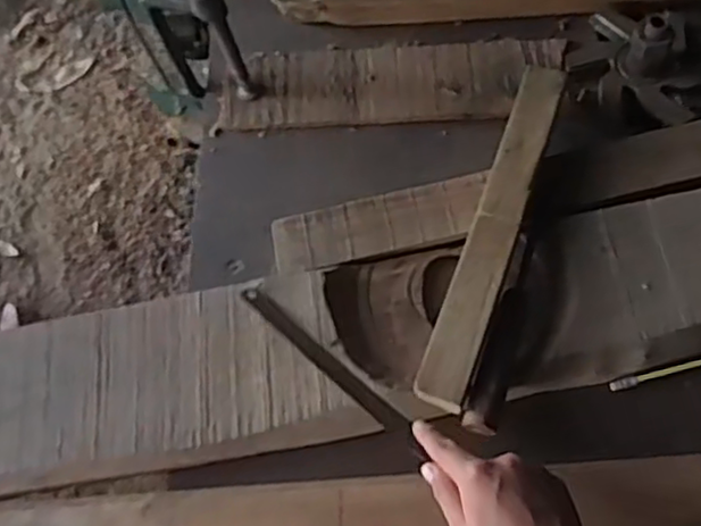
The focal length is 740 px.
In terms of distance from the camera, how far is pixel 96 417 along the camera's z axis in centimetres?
61.1

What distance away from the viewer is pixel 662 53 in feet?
2.076

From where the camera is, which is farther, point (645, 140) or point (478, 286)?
point (645, 140)

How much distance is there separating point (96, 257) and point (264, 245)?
1.059 meters

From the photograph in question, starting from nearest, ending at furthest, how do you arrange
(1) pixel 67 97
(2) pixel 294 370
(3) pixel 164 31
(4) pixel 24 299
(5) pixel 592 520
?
(5) pixel 592 520 → (2) pixel 294 370 → (3) pixel 164 31 → (4) pixel 24 299 → (1) pixel 67 97

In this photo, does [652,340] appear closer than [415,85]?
Yes

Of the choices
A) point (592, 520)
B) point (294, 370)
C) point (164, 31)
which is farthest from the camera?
point (164, 31)

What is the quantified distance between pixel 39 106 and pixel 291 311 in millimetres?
1404

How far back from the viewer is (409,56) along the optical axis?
723 mm

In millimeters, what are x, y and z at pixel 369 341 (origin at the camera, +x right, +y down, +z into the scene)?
(18, 63, 612)

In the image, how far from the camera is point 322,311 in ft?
2.011

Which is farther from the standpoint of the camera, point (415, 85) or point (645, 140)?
point (415, 85)

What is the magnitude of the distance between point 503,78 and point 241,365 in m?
0.356

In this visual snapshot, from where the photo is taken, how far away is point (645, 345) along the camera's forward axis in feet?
1.861

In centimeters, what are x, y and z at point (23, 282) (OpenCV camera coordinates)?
(-65.3, 3.4, 163.4)

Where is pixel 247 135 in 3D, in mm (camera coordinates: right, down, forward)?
(-94, -121, 713)

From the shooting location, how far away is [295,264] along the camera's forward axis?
63.5 centimetres

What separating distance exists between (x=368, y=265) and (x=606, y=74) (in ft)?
0.968

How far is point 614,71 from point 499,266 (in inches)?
9.88

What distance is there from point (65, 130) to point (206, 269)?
1225mm

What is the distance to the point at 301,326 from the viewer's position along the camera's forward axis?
608mm

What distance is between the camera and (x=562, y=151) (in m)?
0.648

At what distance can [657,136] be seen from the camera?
0.634m
